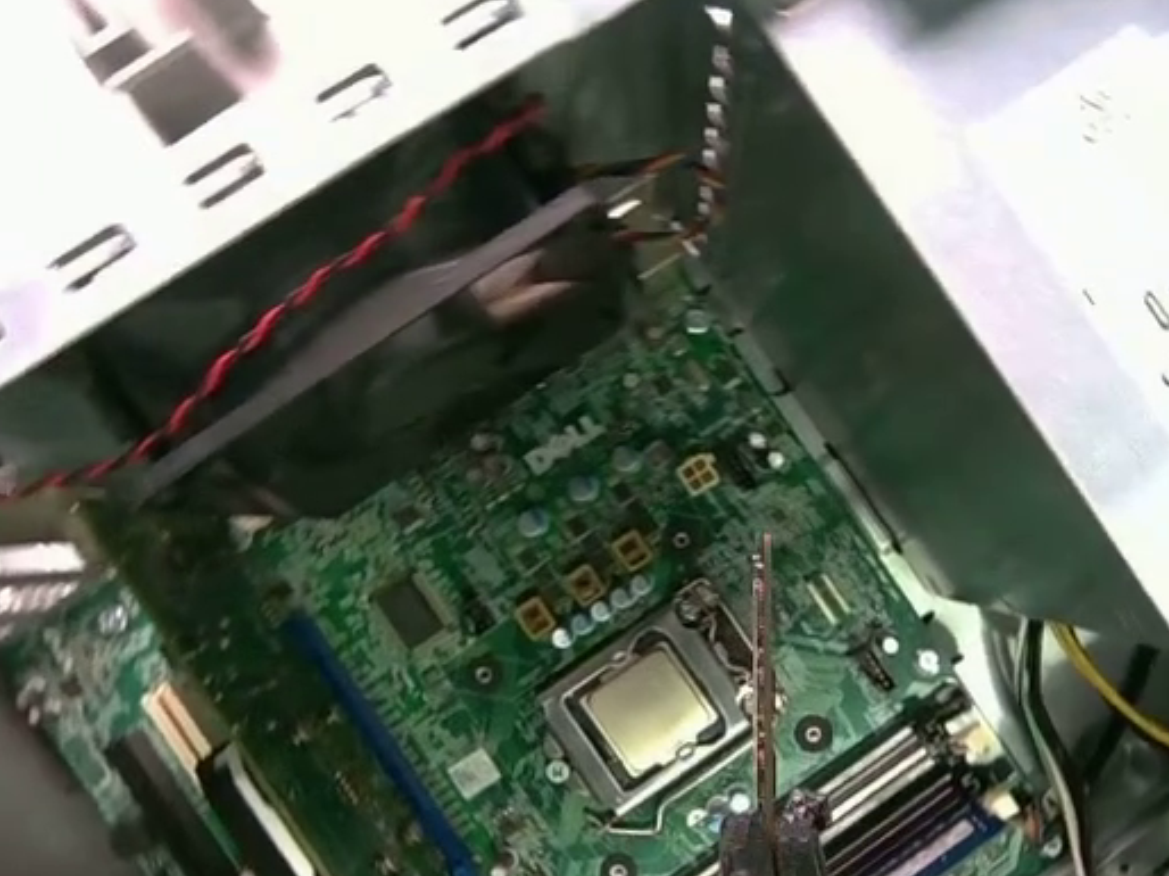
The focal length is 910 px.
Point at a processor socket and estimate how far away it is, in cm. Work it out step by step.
Position in the image: (649, 708)
Edges: (574, 763), (728, 653)
Apparent span = √((728 - 574)² + (763 - 653)²) = 189 px
Physical span ≈ 5.8 cm
Depth = focal length · physical span / apparent span = 910 · 5.8 / 189 = 27.9 cm
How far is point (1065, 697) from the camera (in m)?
0.305
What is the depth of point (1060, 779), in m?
0.287
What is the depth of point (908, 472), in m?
0.239
